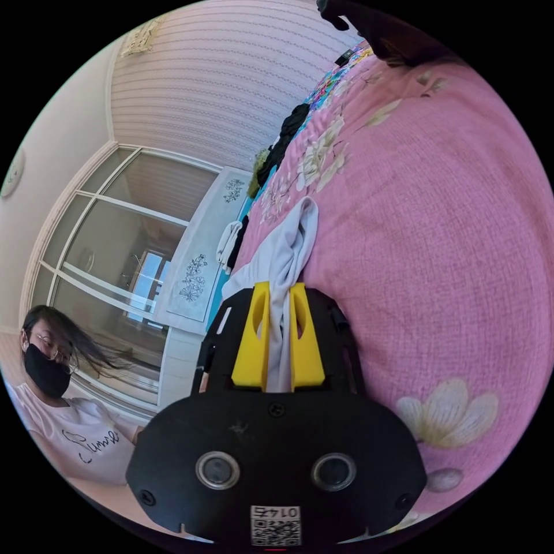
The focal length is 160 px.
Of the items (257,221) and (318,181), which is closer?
(318,181)

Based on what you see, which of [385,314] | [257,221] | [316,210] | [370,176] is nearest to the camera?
[385,314]

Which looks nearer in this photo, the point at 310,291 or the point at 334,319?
the point at 334,319

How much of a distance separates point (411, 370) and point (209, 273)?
1.315m

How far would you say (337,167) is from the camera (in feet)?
0.451

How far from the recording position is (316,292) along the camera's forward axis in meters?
0.105

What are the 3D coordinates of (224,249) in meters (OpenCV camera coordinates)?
(-0.281, -0.175, 0.793)

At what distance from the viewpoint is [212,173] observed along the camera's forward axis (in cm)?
162.2

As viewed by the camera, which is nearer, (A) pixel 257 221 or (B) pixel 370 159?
(B) pixel 370 159

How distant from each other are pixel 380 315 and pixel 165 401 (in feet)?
5.281

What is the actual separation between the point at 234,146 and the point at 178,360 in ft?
6.793

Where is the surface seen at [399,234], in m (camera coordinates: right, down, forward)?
(0.058, -0.024, 0.064)

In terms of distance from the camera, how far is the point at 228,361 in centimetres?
6.5

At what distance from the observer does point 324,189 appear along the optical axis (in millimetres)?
154

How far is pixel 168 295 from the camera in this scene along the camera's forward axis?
1.073m

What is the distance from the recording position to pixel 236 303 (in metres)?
0.096

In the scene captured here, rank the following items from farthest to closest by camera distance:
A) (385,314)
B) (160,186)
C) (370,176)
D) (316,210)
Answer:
(160,186) > (316,210) > (370,176) > (385,314)

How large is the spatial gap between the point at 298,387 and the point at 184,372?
1452 millimetres

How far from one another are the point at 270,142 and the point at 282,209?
1.518m

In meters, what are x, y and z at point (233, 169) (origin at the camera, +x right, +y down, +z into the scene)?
(-0.514, -1.280, 1.524)

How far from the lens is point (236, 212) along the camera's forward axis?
1417 millimetres

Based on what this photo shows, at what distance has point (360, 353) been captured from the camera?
0.068 metres

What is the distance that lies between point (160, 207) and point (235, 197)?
87.2cm
